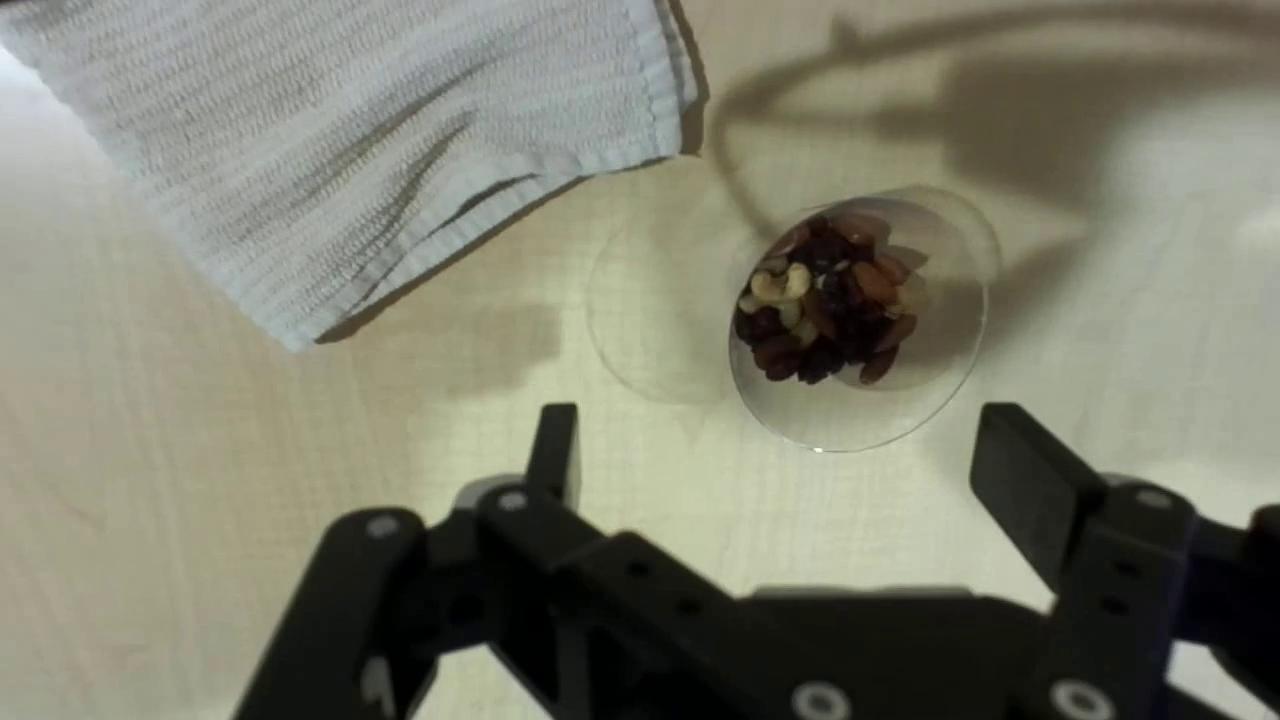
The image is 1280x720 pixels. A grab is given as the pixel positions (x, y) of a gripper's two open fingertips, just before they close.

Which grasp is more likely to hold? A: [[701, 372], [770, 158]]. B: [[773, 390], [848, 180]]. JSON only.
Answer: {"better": "B", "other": "slips"}

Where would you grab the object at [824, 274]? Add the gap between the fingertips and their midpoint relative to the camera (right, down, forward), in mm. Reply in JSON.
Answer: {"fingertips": [[734, 375], [881, 207]], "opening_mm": 87, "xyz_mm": [65, -28, 294]}

